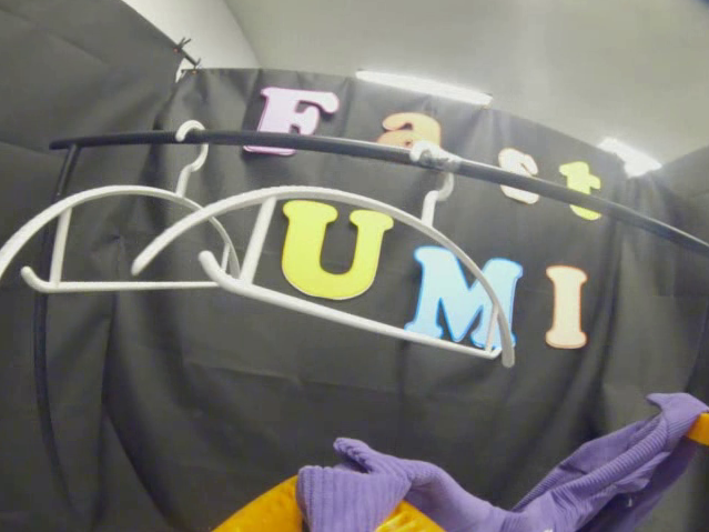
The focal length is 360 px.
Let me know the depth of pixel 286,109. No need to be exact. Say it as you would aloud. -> One hundred seventeen centimetres.
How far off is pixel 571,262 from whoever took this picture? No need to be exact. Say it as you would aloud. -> One hundred ten centimetres.
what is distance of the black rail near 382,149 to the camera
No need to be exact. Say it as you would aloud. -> Thirty-two centimetres.
